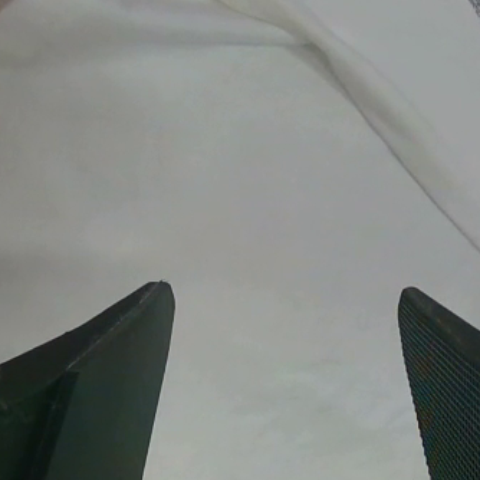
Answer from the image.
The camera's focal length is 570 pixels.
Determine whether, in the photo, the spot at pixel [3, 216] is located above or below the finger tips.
above

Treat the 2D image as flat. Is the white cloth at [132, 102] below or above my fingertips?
above

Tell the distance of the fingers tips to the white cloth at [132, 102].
approx 129 mm

